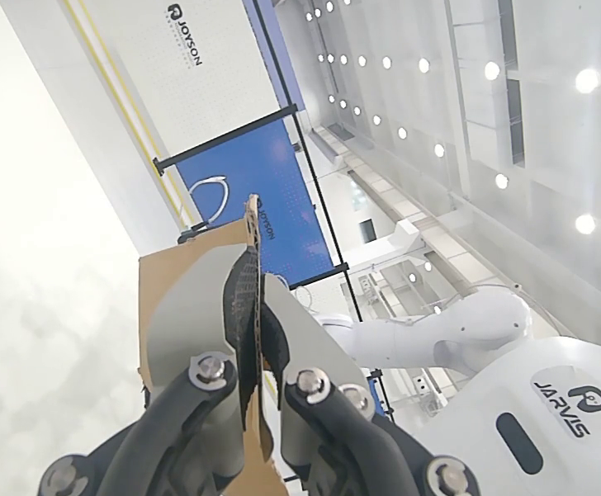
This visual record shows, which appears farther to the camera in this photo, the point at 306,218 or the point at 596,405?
the point at 306,218

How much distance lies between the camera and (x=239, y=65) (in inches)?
111.85

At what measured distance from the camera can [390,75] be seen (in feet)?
22.294

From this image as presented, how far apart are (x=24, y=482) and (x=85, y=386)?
14.6cm

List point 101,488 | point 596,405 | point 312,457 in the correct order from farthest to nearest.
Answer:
point 596,405
point 312,457
point 101,488

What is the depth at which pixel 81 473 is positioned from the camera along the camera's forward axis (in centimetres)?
6.6

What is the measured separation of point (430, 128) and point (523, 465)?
6.581 metres

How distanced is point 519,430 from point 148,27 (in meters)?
3.097

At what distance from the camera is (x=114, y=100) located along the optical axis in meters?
2.696

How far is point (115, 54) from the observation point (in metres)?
2.723

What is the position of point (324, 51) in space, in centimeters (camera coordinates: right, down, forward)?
(38.7, -329.7, 692.1)

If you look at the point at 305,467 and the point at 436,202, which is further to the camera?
the point at 436,202

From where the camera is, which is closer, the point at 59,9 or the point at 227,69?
the point at 59,9

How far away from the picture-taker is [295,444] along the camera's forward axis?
8.7cm

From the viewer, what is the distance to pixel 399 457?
0.072m

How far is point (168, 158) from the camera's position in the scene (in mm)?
3035

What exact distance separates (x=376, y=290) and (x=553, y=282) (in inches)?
93.66

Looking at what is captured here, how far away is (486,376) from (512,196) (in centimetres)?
566.8

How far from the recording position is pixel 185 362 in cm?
9.3

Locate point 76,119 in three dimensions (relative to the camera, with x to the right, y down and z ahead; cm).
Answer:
(-119.3, -69.3, 203.6)

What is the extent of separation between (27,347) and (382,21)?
23.648 ft

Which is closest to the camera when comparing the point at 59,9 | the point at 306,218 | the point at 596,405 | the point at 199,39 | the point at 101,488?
the point at 101,488

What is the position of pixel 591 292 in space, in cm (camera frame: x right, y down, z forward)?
(326.8, 50.0, 459.6)
